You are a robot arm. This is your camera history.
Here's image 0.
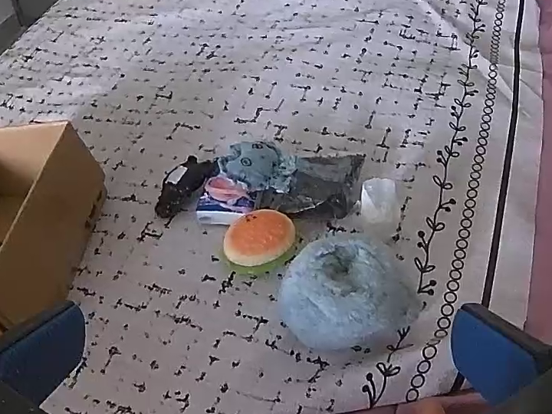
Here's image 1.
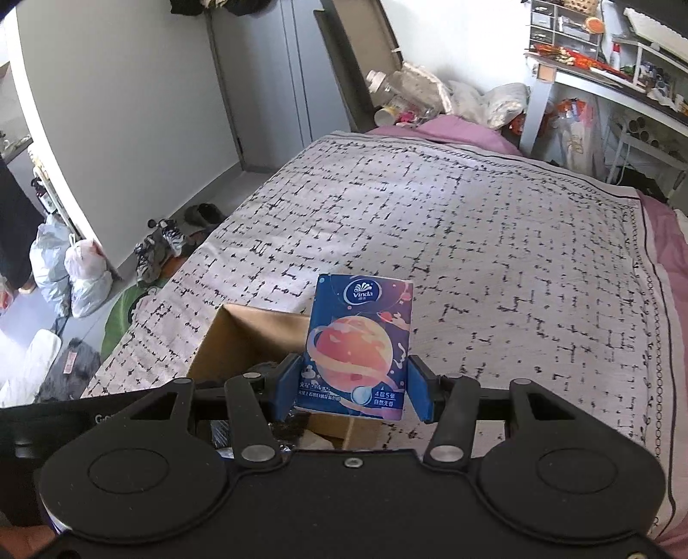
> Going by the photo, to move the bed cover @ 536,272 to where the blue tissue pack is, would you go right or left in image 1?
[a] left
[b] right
a
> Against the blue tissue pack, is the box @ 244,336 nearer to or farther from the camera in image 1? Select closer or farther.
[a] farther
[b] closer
a
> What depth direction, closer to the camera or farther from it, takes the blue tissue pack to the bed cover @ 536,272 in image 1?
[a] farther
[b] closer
a
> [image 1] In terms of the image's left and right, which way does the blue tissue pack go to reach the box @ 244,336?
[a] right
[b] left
b
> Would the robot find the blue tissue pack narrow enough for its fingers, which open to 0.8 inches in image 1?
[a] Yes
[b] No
b
